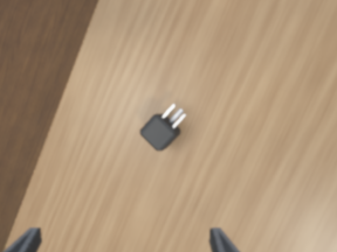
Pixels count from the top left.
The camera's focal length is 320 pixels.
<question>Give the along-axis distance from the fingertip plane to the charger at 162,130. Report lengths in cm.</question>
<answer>Approximately 15.9 cm.</answer>
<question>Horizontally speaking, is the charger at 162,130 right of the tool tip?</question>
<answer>Yes.</answer>
